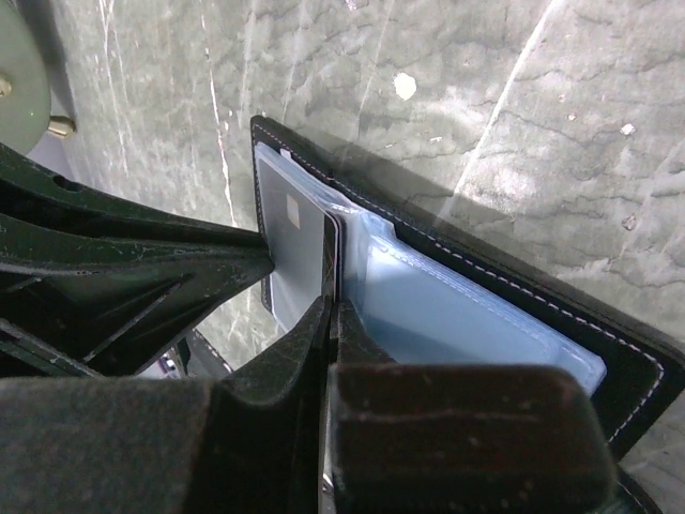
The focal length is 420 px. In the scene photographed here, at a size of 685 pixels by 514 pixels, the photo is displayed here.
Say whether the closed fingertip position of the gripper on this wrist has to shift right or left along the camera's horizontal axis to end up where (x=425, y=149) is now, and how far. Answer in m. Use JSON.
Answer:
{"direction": "right", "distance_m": 0.024}

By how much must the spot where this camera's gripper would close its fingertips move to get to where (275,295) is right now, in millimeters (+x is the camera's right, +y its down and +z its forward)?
(-33, 3, 54)

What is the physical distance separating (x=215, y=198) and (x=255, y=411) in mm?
209

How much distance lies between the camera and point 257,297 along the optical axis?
0.786ft

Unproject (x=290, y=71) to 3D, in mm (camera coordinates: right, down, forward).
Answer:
(-21, -64, 147)

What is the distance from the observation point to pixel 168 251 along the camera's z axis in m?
0.154

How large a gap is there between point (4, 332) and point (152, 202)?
0.228 metres

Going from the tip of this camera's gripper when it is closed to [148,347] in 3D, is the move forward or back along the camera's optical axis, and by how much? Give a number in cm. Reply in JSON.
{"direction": "forward", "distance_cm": 2.4}

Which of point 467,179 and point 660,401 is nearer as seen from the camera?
point 660,401

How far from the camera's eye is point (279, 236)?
173 mm

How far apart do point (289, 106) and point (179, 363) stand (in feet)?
1.159

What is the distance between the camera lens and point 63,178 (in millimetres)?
150

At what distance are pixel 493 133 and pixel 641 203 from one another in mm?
34

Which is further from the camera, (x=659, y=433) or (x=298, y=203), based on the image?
(x=298, y=203)

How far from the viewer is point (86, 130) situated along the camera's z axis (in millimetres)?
434

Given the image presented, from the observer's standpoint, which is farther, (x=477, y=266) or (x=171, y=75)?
(x=171, y=75)

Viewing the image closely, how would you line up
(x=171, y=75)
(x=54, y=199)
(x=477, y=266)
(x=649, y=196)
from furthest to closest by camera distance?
(x=171, y=75) > (x=54, y=199) > (x=477, y=266) > (x=649, y=196)

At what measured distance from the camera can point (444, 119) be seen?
0.107 metres

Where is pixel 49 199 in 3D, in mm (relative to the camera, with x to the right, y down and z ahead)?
(-101, -18, 139)

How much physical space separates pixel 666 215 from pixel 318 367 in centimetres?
7.3

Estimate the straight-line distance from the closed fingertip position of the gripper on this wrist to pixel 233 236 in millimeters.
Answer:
61

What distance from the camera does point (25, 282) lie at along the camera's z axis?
0.129 metres

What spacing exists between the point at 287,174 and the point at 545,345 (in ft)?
0.325

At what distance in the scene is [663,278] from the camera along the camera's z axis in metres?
0.082

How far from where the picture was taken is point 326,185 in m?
0.139

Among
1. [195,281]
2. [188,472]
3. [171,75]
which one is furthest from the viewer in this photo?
[171,75]

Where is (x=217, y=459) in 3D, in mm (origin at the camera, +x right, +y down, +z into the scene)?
(-11, 17, 34)
